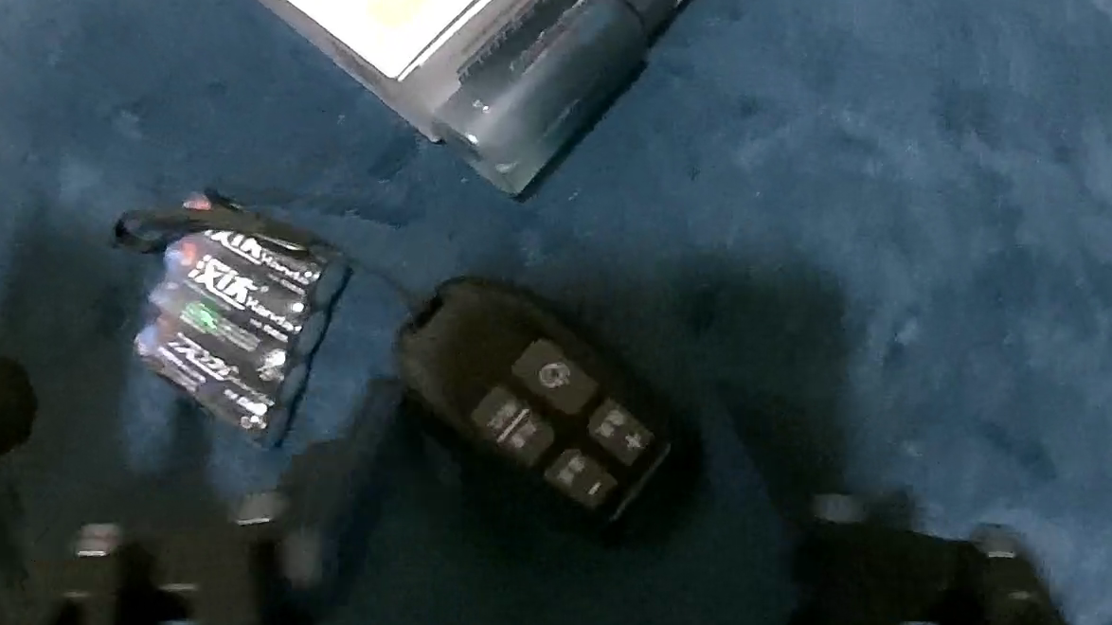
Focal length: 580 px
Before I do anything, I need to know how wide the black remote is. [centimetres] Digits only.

3.4

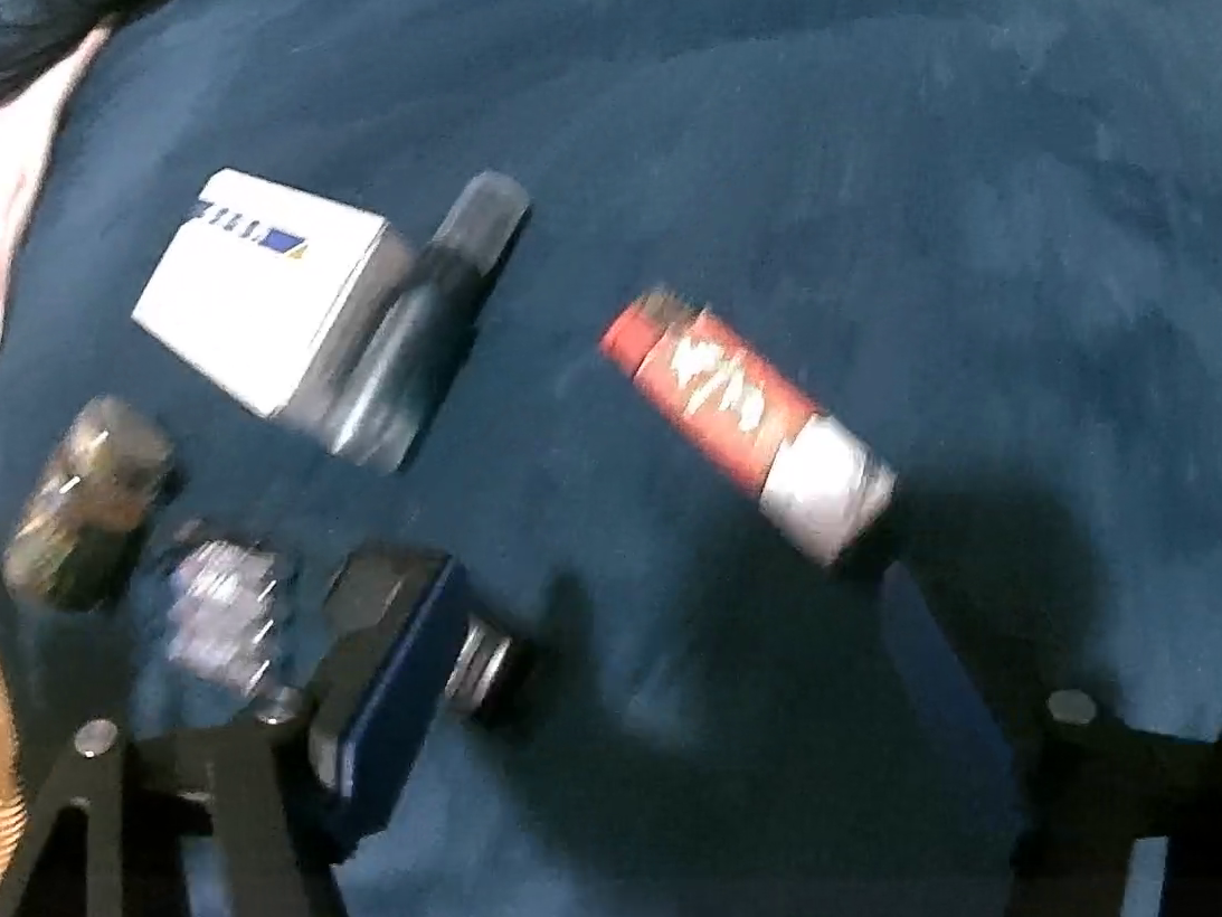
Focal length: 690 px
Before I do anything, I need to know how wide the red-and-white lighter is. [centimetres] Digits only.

2.6

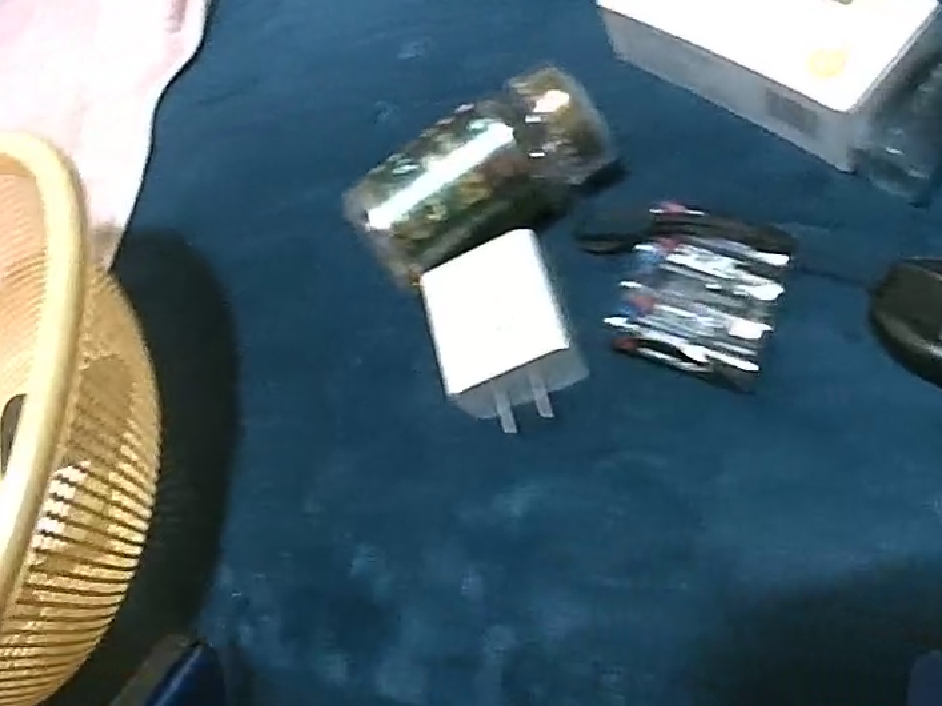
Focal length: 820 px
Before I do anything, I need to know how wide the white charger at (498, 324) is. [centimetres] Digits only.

4.2

